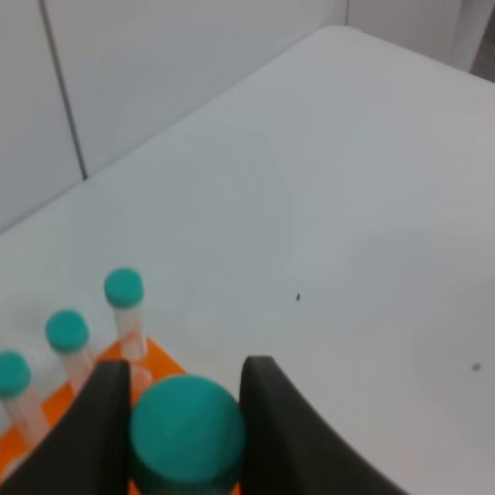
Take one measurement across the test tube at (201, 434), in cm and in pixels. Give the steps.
Actual span ≈ 2.0 cm
Edges: (129, 434), (245, 434)
Apparent span = 245 − 129 = 116 px
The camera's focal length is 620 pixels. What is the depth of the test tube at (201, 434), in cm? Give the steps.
Depth = focal length × actual span / apparent span = 620 × 2.0 / 116 = 10.7 cm
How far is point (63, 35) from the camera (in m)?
0.450
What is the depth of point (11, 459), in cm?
32.3
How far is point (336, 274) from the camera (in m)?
0.461
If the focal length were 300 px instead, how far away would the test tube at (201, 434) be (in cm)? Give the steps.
Depth = focal length × actual span / apparent span = 300 × 2.0 / 116 = 5.2 cm
